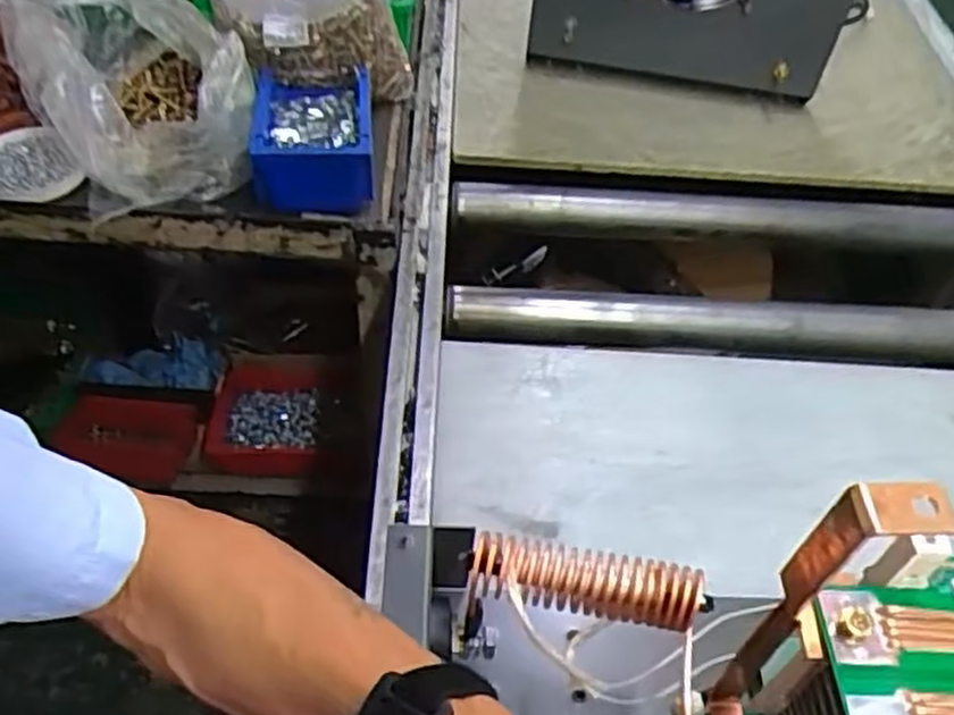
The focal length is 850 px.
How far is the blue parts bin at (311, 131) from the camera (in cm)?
78.5
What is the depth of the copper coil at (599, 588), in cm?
42.6
